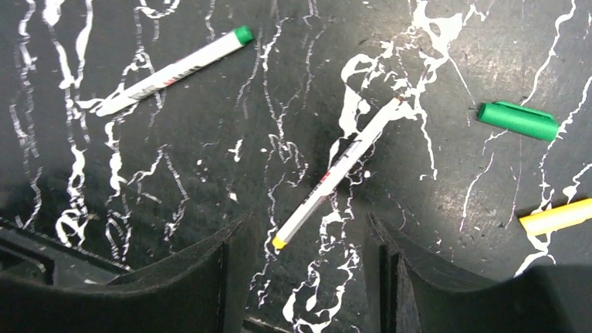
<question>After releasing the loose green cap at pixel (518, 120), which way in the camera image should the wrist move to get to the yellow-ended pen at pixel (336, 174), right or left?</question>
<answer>Left.</answer>
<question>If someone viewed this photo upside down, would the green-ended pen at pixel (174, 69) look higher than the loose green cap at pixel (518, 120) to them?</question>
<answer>No.</answer>
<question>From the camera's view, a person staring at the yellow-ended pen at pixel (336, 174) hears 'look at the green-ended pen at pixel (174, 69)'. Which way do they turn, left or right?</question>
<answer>Left.</answer>
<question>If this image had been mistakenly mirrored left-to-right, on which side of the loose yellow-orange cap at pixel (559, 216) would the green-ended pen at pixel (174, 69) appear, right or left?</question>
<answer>Right.</answer>
